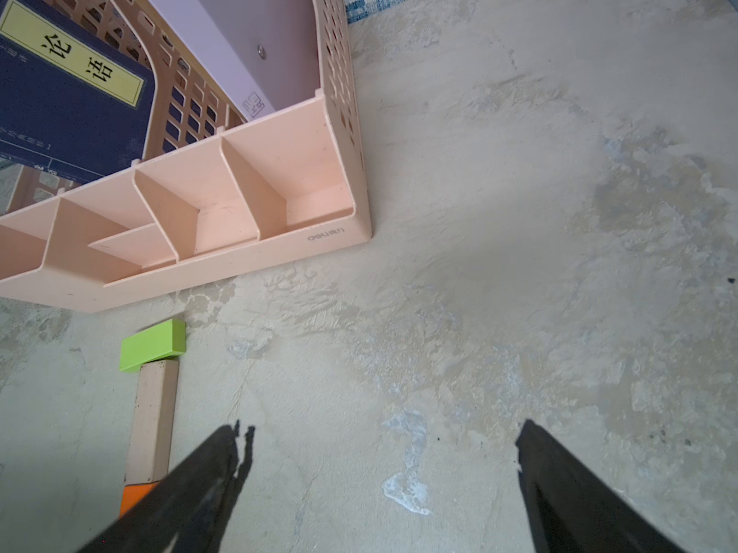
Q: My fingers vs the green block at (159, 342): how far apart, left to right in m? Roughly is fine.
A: 0.20 meters left
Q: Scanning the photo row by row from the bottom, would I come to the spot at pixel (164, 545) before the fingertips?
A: yes
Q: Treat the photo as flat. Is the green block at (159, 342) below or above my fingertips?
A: above
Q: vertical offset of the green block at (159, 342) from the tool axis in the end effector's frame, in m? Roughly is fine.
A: 0.09 meters down
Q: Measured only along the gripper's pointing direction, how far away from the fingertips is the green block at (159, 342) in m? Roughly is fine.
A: 0.17 meters
